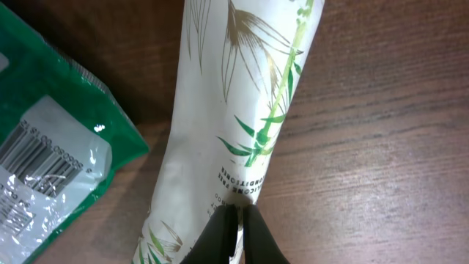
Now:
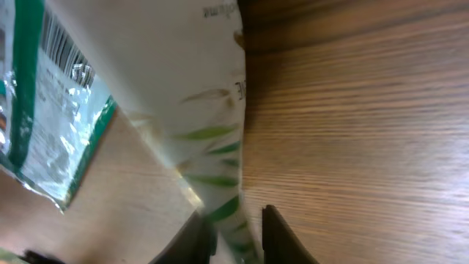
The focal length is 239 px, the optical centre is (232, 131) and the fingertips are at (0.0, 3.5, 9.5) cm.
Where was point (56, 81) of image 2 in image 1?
[7, 191]
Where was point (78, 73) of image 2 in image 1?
[46, 183]
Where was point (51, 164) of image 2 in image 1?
out of view
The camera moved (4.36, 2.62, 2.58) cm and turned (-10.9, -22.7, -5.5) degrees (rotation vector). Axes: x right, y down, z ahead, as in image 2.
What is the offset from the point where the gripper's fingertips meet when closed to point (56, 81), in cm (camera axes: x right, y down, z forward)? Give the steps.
Same point in image 1: (7, 191)
Lens distortion: small
Without the rotation = (7, 191) rotated by (10.9, 22.7, 5.5) degrees = (143, 123)
Shift in x = 143 - 56 = 87 px
Pixels from centre = 143 - 232 = -89 px
Depth = (focal length · move right - pixels from centre · move ahead) / shift = (239 · 4.36 - (-89) · 2.58) / 87 = (1042.04 - (-229.62)) / 87 = 1271.66 / 87 = 14.6 cm
Right of the camera ≈ -10.9 cm
Down from the camera ≈ -3.1 cm
Offset = (right, down, depth) - fingertips = (-10.9, -3.1, 14.6) - (0.0, 3.5, 9.5) = (-10.9, -6.6, 5.1) cm
Would closing now pinch that exact spot? no
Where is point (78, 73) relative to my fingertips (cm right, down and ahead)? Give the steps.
Same point in image 1: (46, 183)
Lens distortion: small
Without the rotation = (46, 183) rotated by (10.9, 22.7, 5.5) degrees = (167, 121)
Shift in x = 167 - 78 = 89 px
Pixels from centre = 167 - 232 = -65 px
Depth = (focal length · move right - pixels from centre · move ahead) / shift = (239 · 4.36 - (-65) · 2.58) / 89 = (1042.04 - (-167.7)) / 89 = 1209.74 / 89 = 13.6 cm
Right of the camera = (x - centre x) · depth / focal length = (78 - 232) · 13.6 / 239 = -8.8 cm
Down from the camera = (y - centre y) · depth / focal length = (73 - 131) · 13.6 / 239 = -3.3 cm
Offset = (right, down, depth) - fingertips = (-8.8, -3.3, 13.6) - (0.0, 3.5, 9.5) = (-8.8, -6.8, 4.1) cm
Would closing now pinch that exact spot? no
